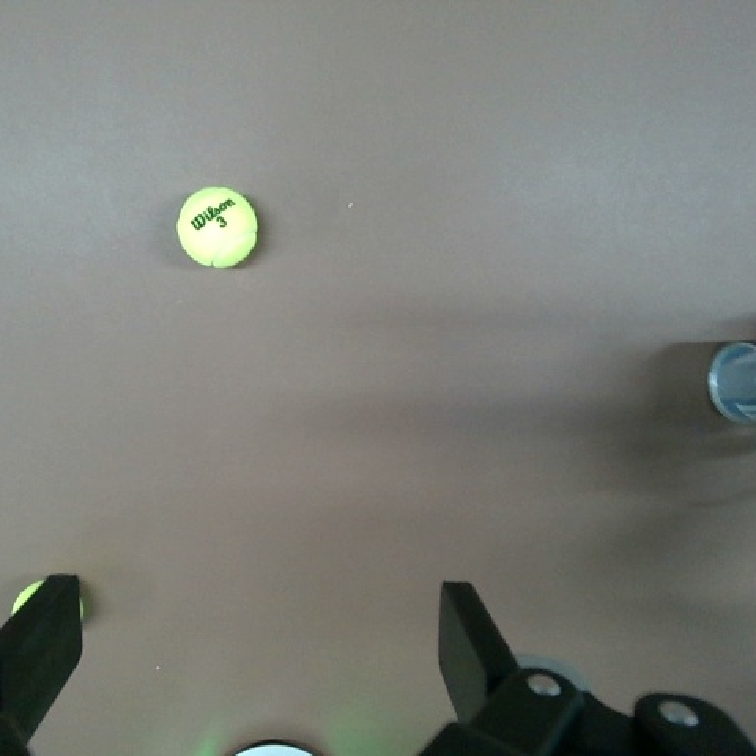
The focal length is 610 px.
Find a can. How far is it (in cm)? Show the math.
Pixel: (755, 383)
Edges: (752, 342), (752, 422)
Span in the image = 422 - 342 = 80 px
Physical span ≈ 7.9 cm
Distance = focal length × physical span / span in the image = 610 × 7.9 / 80 = 60.2 cm
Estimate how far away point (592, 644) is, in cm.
68.5
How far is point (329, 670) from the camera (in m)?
0.68
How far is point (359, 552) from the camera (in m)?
0.65
